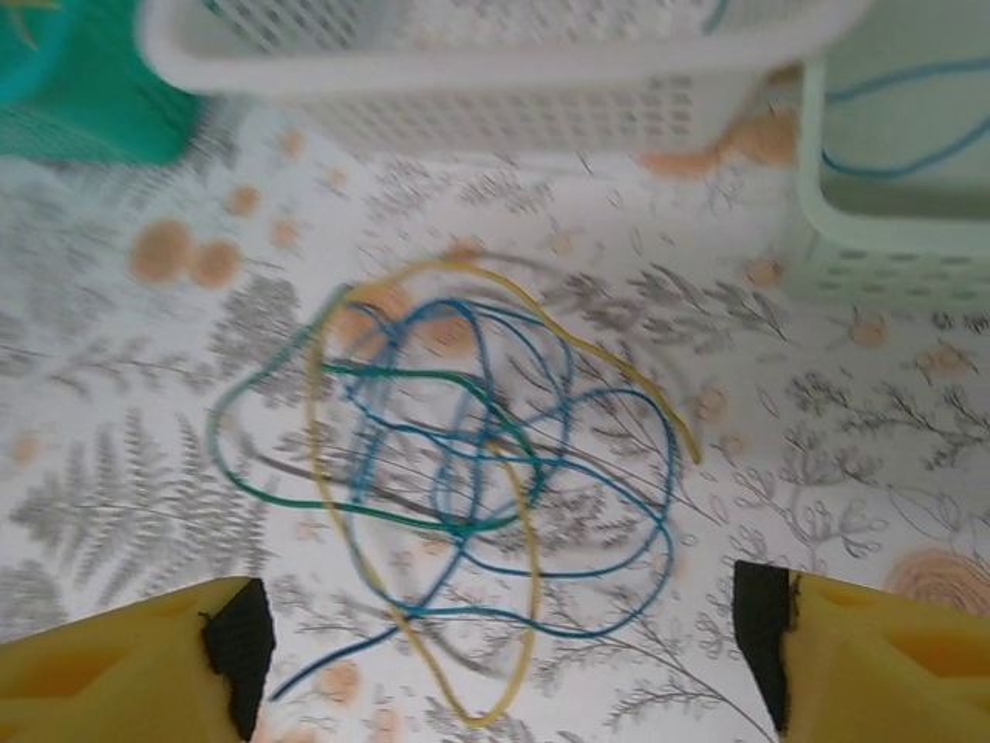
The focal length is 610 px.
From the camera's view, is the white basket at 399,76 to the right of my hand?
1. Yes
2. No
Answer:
2.
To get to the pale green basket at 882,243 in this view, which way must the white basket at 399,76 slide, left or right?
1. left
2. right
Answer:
2.
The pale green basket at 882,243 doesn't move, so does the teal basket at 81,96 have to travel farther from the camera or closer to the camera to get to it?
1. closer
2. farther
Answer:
1.
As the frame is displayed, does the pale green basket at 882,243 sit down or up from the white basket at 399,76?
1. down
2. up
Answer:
1.
